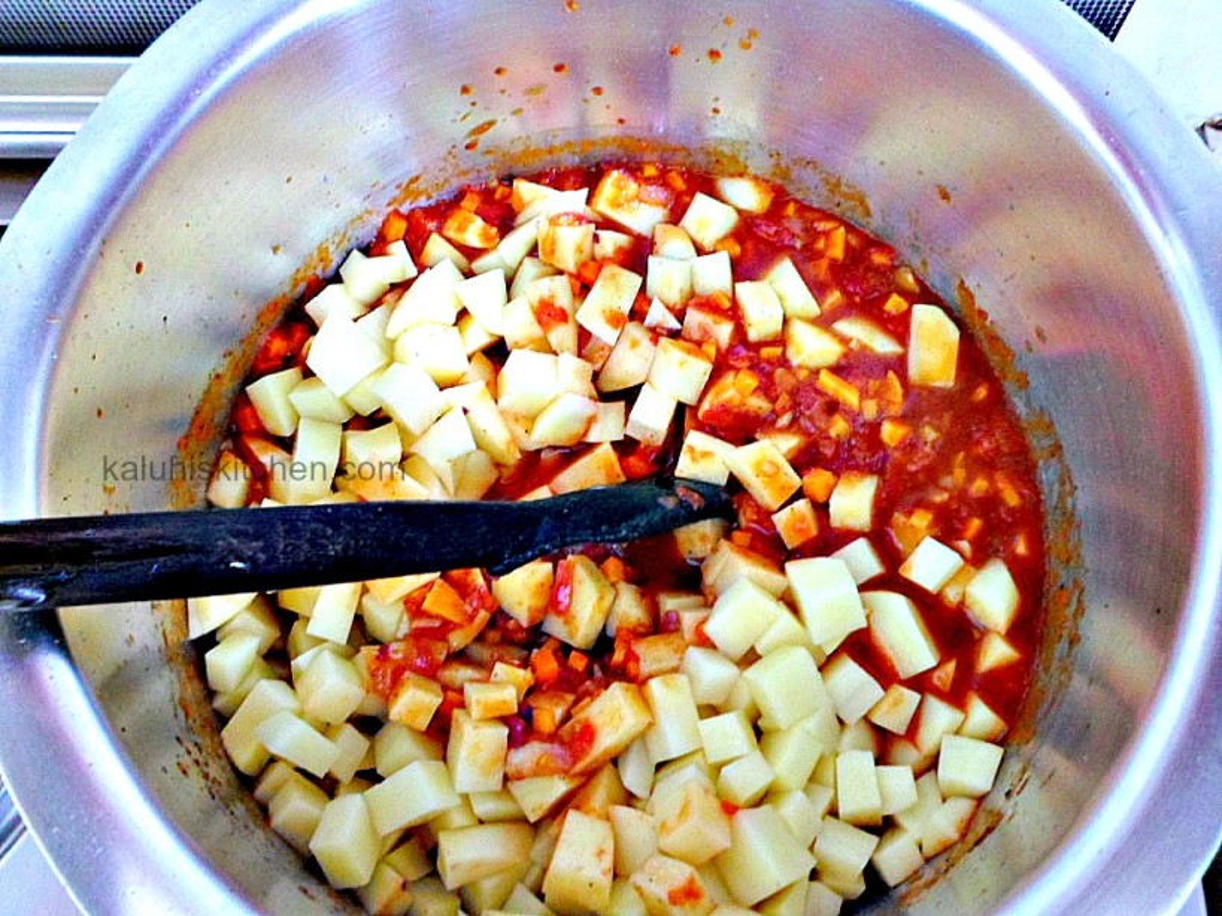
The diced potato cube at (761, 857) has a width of 0.022 meters.
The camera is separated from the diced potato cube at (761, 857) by 0.383 meters.
